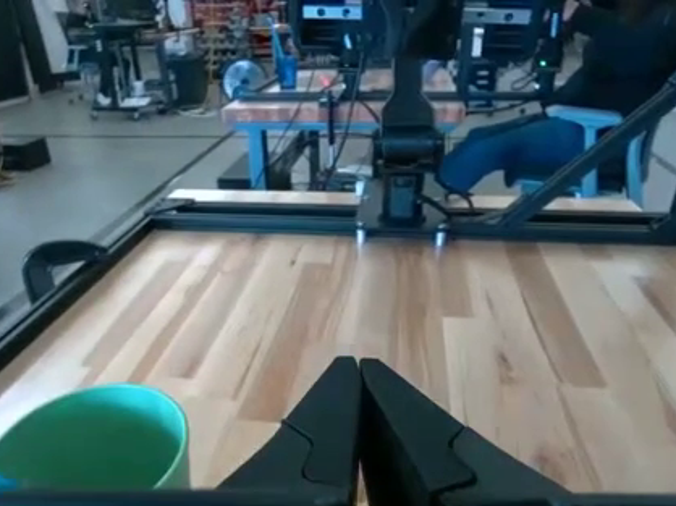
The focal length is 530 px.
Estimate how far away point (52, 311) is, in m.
0.58
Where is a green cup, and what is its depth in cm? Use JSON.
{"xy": [99, 442], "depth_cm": 26.6}
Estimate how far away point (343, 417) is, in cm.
7.7
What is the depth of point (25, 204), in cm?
382.0
